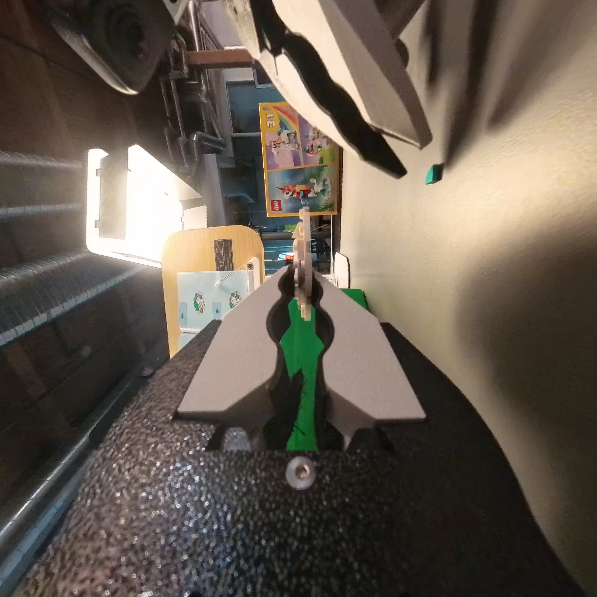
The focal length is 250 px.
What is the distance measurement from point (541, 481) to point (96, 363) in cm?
372.7

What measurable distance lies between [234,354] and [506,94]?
0.124 m

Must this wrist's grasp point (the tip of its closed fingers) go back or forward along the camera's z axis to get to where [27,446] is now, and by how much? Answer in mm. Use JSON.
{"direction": "forward", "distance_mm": 1995}

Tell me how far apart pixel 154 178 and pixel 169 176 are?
0.036 meters

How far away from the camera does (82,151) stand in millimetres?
2805

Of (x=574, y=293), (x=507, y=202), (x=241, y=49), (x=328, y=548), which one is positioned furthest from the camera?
(x=241, y=49)

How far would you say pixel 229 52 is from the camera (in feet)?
12.995

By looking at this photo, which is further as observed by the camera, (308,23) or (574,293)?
(308,23)

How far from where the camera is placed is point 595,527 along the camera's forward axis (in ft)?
0.196

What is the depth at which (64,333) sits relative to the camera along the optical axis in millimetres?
2713

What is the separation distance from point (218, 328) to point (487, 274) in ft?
0.335

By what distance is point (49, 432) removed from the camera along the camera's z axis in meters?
2.295

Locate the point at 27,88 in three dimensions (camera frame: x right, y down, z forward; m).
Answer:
(-2.462, -1.909, 2.273)

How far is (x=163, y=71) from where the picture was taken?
3.951 m

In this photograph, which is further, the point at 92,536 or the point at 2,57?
the point at 2,57

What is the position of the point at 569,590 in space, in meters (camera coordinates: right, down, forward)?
(0.043, 0.046, 0.040)

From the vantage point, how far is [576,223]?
63 millimetres

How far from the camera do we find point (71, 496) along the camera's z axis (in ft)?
6.522

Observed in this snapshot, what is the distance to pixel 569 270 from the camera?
6.5cm

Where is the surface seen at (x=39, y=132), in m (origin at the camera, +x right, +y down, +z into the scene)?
(-2.482, -1.589, 2.404)

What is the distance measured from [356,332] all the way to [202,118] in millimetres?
5873

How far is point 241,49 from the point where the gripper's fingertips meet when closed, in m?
5.565

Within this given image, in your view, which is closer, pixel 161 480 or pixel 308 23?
pixel 161 480

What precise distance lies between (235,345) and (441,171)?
12.7cm

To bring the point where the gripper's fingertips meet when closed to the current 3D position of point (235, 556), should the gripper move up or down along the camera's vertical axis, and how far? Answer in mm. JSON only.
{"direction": "down", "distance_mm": 56}

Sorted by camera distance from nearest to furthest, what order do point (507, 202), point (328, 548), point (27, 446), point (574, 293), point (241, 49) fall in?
1. point (328, 548)
2. point (574, 293)
3. point (507, 202)
4. point (27, 446)
5. point (241, 49)

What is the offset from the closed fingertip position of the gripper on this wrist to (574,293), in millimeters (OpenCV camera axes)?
(70, 14, -89)
